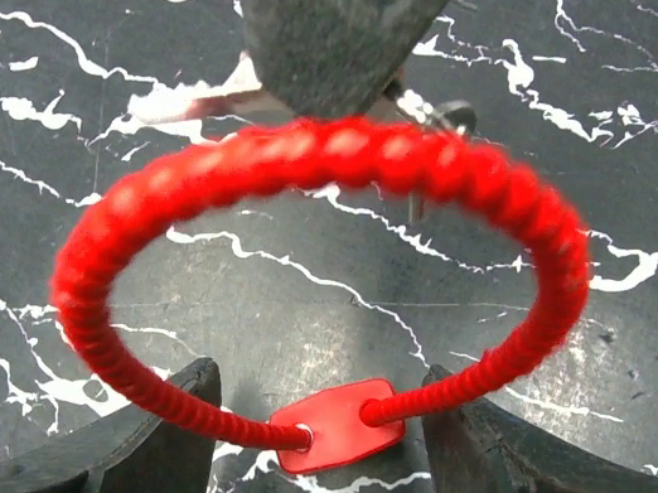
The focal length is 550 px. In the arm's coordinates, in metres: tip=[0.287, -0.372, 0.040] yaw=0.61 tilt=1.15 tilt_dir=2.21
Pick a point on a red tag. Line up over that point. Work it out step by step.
Red tag: pixel (333, 425)
Spot straight below the gripper: (319, 372)
Offset right in the picture ≈ 0.004 m
Offset up in the picture ≈ -0.015 m
Picture right, in the arm's axes = (cos(yaw), sin(yaw)) = (cos(0.61), sin(0.61)) = (0.820, 0.573)
Picture up, in the arm's axes = (-sin(yaw), cos(yaw)) = (-0.573, 0.820)
Move = offset right * picture right + offset up * picture up = 0.004 * (0.820, 0.573) + (-0.015) * (-0.573, 0.820) = (0.012, -0.010) m
Target = tip + move = (0.287, -0.372) + (0.012, -0.010) = (0.299, -0.382) m
Distance to move = sqrt(0.012^2 + (-0.010)^2) = 0.016 m
Lined up before the move (within 0.02 m)? 0.016 < 0.02, so yes
